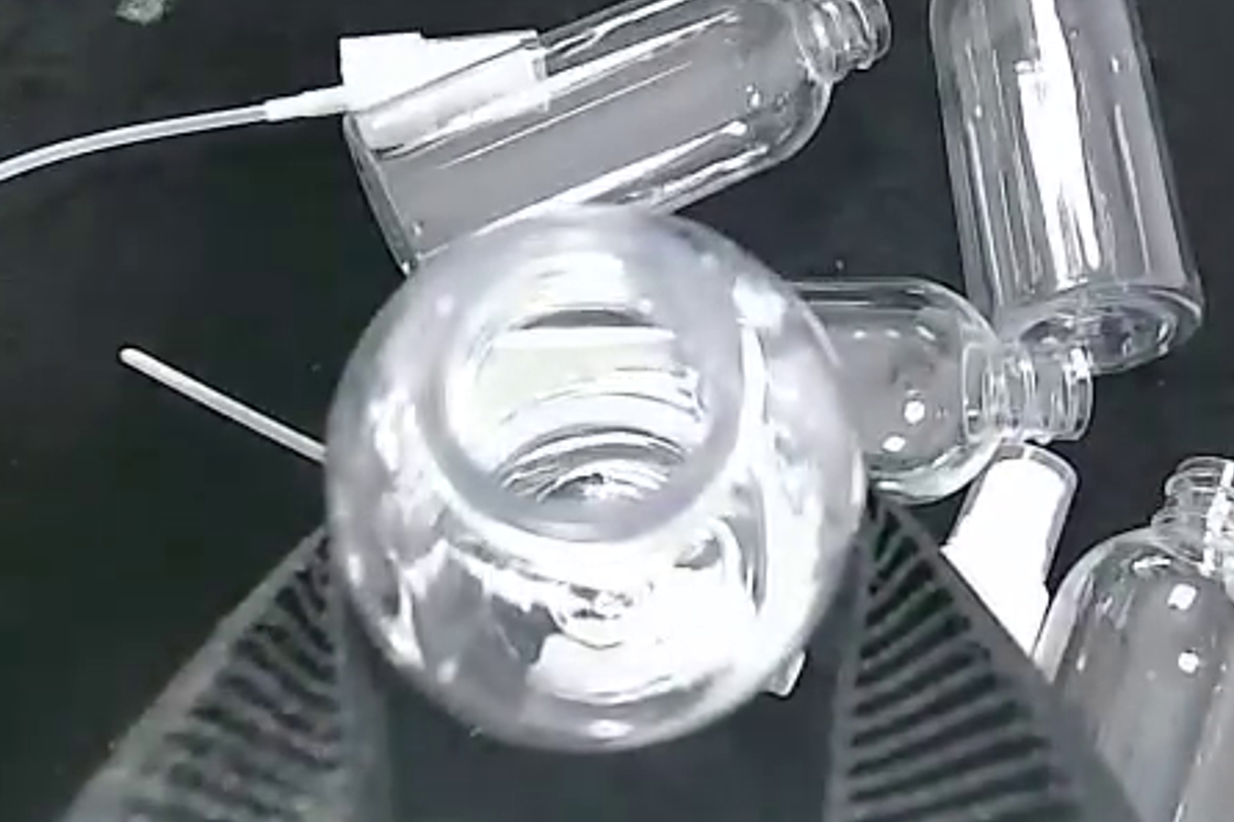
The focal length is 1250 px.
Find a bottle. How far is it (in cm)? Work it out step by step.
Position in the image: (1074, 250)
Edges: (947, 147), (1155, 98)
Apparent size = sqrt((1155 - 947)^2 + (147 - 98)^2) = 214 px
Real size ≈ 4.1 cm
Depth = focal length * real size / apparent size = 1250 * 4.1 / 214 = 23.9 cm
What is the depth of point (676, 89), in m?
0.24
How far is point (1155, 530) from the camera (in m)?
0.23
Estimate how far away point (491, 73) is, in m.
0.24
